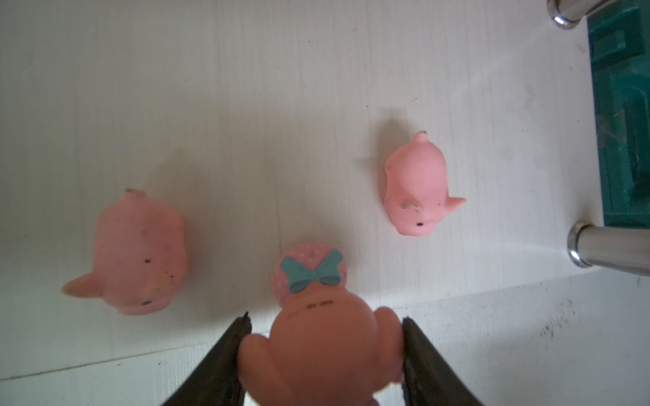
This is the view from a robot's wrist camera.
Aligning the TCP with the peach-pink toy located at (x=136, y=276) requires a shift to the left.
